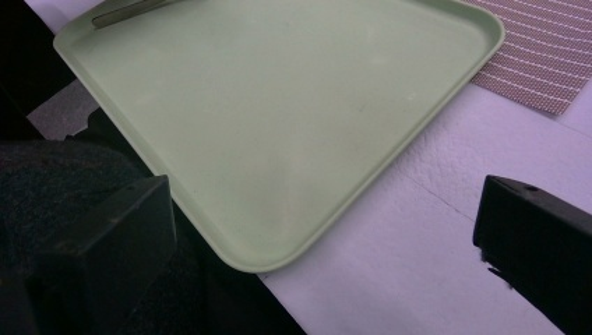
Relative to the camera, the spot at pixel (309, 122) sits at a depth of 22.7 centimeters.
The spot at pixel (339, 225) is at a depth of 18.6 centimeters.
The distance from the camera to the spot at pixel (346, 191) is 19.4 centimeters.
